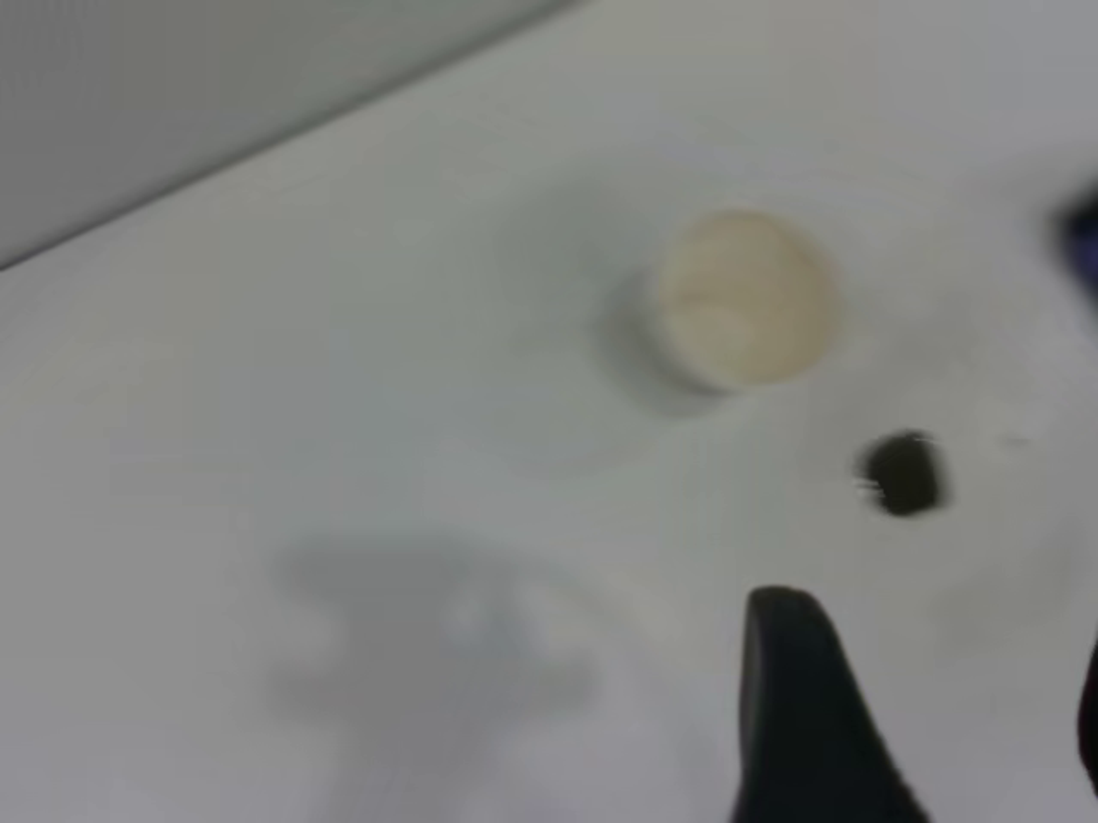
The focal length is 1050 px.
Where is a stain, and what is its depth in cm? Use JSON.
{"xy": [899, 474], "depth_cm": 59.9}
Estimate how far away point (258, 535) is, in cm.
57.3
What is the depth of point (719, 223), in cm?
58.9
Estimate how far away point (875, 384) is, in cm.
60.6
